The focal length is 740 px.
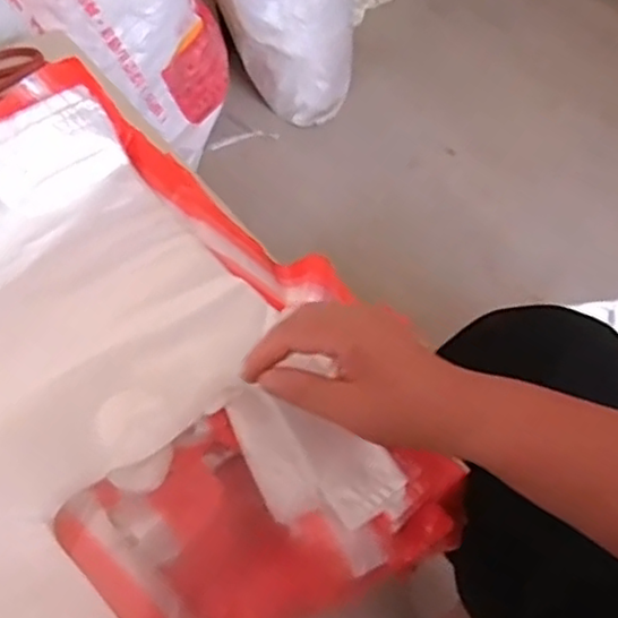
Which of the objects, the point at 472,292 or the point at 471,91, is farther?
the point at 471,91

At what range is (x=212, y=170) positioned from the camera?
1436mm

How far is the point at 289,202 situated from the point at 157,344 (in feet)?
2.935

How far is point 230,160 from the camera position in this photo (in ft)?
4.730

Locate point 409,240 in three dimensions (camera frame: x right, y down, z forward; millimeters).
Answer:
(185, -129, 1405)

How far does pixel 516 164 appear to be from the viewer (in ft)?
4.852

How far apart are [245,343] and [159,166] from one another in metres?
0.231

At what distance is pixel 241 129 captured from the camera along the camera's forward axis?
154.2 cm

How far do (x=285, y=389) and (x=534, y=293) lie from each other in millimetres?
993

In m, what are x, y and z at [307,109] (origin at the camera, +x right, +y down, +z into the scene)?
(-0.006, -0.405, 1.493)

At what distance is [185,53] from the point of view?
4.241 ft

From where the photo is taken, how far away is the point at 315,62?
144.2 centimetres

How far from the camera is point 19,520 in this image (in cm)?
45.8

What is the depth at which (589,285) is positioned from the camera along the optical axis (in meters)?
1.347

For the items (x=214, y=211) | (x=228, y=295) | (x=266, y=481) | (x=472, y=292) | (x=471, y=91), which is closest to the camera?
(x=266, y=481)

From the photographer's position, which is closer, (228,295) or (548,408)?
(548,408)

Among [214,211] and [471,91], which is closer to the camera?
[214,211]

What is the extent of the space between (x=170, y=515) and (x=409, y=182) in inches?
42.16

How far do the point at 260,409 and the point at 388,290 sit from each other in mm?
874

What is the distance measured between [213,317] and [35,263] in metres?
0.168

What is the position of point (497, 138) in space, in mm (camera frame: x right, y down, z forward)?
(372, -340, 1504)

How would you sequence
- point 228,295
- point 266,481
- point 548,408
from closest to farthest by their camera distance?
point 548,408 → point 266,481 → point 228,295

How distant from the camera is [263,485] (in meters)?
0.514
